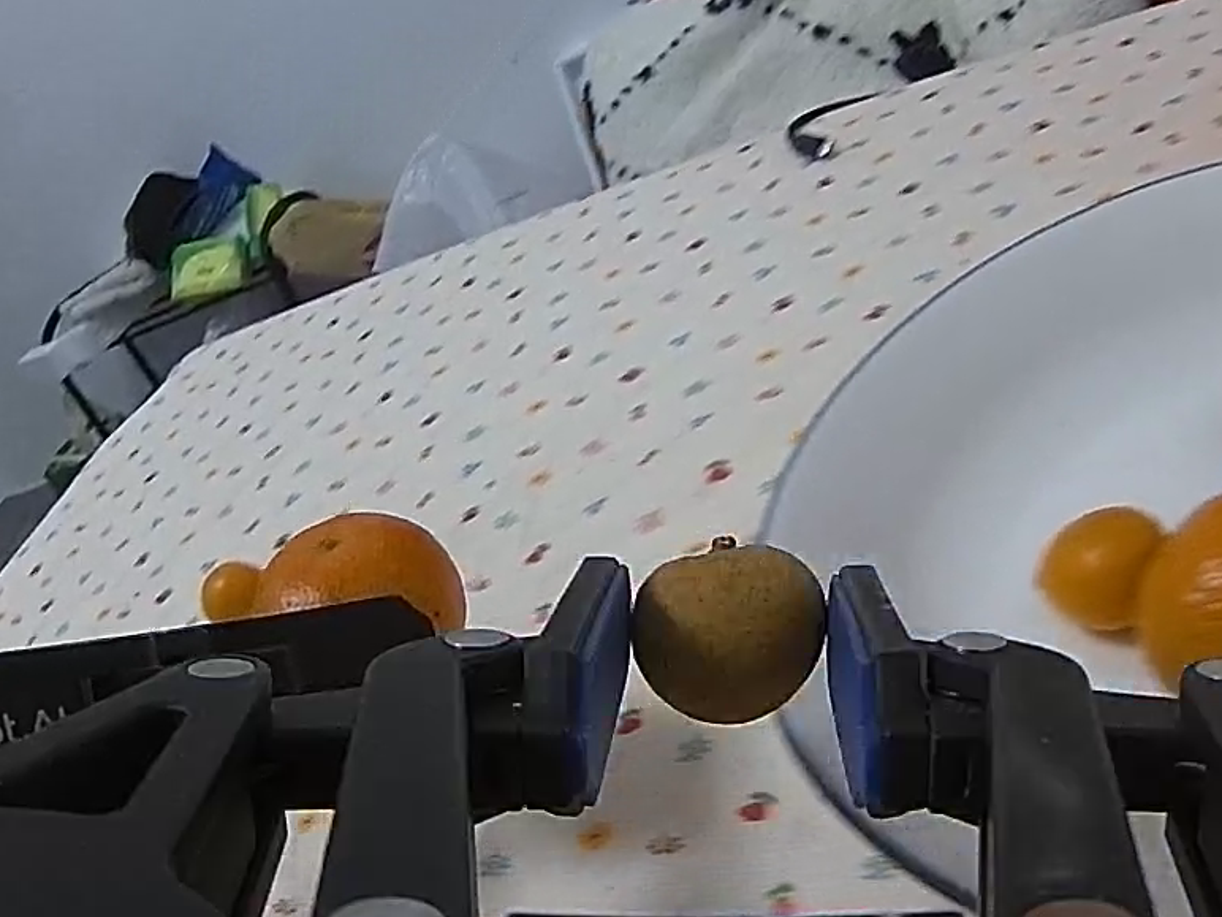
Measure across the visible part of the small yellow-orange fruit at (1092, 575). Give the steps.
True span ≈ 2.4 cm
Edges: (1076, 623), (1118, 505)
Span in pixels = √((1118 − 1076)² + (623 − 505)²) = 125 px
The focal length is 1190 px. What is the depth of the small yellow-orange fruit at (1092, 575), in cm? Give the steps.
Depth = focal length × true span ÷ span in pixels = 1190 × 2.4 ÷ 125 = 22.8 cm
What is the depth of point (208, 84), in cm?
191.6
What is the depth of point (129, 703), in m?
0.082
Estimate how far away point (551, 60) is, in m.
1.839
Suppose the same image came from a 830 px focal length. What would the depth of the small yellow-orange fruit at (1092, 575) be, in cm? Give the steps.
Depth = focal length × true span ÷ span in pixels = 830 × 2.4 ÷ 125 = 15.9 cm
